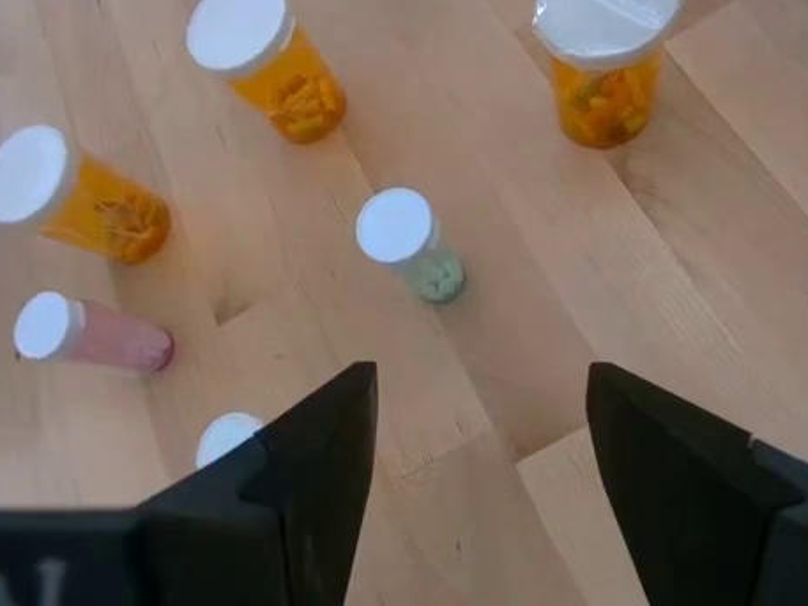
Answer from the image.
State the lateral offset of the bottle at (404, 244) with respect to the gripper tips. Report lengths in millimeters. 19 millimeters to the left.
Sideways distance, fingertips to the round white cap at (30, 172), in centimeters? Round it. 18 centimeters to the left.
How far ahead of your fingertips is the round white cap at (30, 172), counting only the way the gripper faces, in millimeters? 140 millimeters.
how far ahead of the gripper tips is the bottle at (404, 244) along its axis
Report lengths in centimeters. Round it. 8 centimeters.
